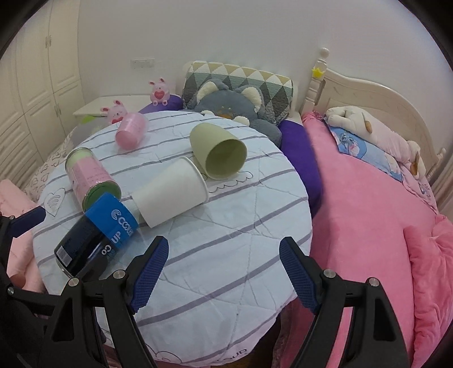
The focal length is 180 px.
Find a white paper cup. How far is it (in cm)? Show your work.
Position in the image: (180, 188)
Endpoints: (138, 209), (201, 174)
Size in the image = √((201 - 138)² + (209 - 174)²) = 72 px
Physical size ≈ 8.6 cm
Depth = focal length × physical size / size in the image = 180 × 8.6 / 72 = 21.5 cm
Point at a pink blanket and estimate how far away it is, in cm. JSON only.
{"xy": [362, 217], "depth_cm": 46.7}
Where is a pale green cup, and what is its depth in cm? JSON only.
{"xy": [220, 153], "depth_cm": 30.7}
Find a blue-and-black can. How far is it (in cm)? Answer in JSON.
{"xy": [85, 250], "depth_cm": 13.2}
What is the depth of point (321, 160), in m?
0.661
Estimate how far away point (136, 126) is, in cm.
31.1
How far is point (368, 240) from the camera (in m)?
0.407
